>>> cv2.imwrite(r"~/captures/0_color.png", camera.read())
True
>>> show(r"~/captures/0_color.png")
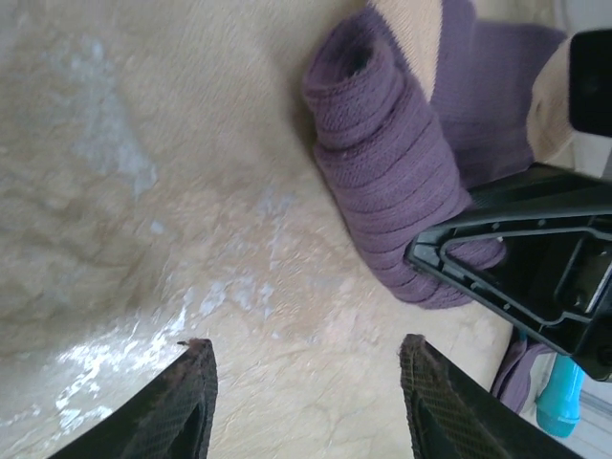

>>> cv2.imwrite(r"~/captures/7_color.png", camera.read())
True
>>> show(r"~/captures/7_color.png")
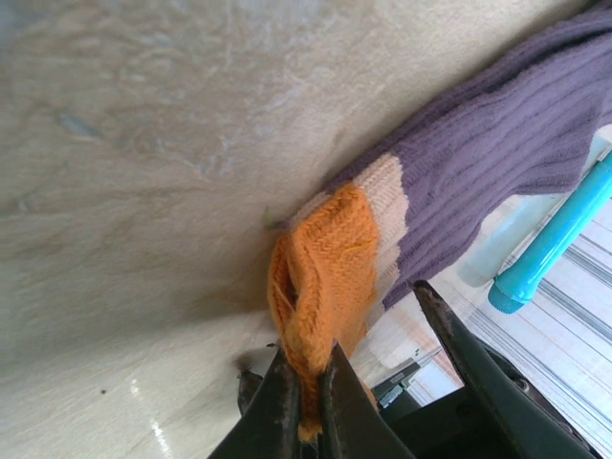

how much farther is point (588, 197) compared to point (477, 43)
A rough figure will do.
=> 33 centimeters.
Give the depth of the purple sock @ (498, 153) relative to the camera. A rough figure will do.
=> 12 centimeters.
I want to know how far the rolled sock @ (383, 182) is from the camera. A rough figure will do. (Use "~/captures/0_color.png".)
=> 12 centimeters.
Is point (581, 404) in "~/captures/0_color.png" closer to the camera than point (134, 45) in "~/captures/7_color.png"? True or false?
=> False.
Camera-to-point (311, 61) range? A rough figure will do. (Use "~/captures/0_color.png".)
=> 12 centimeters.
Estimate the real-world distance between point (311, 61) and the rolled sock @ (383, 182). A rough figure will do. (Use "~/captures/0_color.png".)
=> 4 centimeters.
